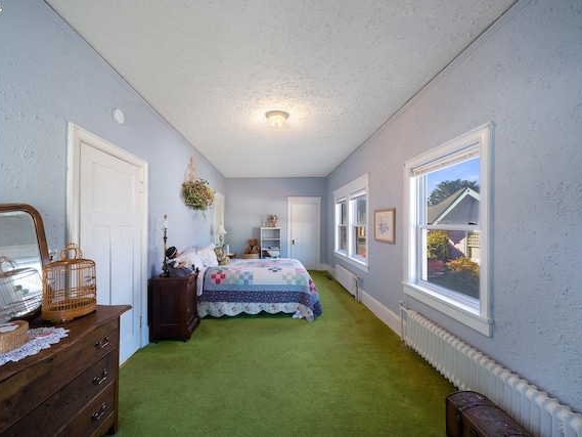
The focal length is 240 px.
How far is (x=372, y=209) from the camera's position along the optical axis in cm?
364

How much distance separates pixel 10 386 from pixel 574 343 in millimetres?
2422

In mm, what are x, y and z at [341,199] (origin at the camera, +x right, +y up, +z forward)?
(1090, 434, 5445)

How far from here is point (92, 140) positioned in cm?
179

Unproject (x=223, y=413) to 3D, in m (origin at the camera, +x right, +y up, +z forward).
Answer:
(-0.47, -1.35, 1.67)

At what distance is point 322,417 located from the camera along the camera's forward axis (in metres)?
1.68

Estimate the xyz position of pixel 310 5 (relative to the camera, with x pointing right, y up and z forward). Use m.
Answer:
(0.11, 1.26, 1.45)

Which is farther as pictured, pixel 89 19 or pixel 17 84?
pixel 89 19

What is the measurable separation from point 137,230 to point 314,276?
4300 mm

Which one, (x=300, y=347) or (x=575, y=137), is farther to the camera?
(x=300, y=347)

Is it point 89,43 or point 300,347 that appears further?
point 300,347

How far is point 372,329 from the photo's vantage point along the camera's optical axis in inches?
120

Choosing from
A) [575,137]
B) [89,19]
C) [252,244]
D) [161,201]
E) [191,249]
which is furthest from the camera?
[252,244]

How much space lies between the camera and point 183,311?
264 centimetres

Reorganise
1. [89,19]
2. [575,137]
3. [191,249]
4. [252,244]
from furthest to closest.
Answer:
1. [252,244]
2. [191,249]
3. [89,19]
4. [575,137]

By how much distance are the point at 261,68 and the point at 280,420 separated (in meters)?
2.62

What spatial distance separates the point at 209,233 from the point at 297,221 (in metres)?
2.52

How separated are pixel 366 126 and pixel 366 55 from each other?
1.47 m

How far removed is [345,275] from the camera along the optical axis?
4.73m

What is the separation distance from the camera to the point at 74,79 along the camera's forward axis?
1632 mm

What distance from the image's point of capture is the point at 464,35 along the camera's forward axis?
170 centimetres

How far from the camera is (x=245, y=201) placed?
22.2 ft

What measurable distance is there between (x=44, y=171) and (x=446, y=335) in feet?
9.95
